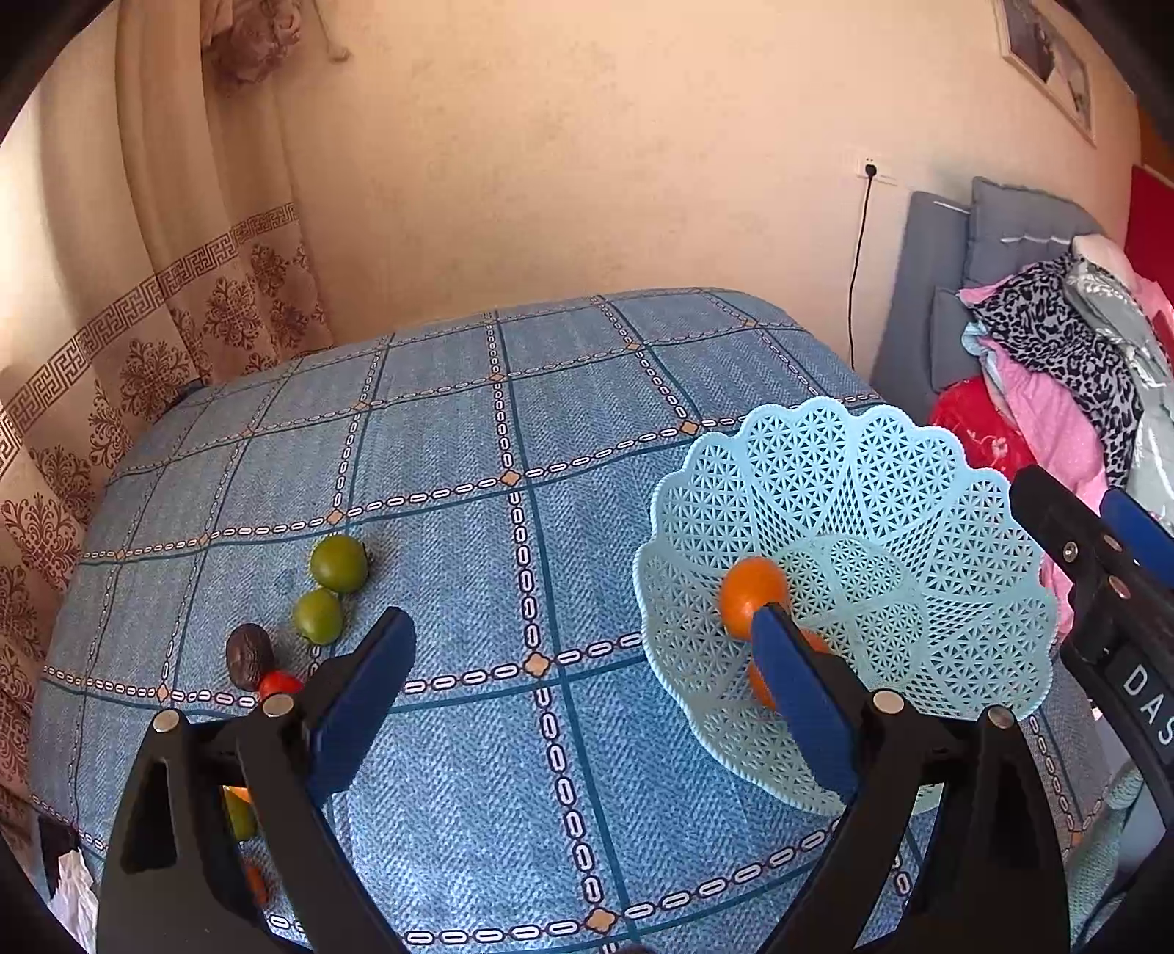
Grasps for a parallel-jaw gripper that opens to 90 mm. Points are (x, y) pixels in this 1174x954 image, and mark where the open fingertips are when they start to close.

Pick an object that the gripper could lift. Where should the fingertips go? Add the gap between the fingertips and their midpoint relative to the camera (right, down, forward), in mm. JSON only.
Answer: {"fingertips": [[294, 580], [387, 605]], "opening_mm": 73, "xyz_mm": [-142, 62, 230]}

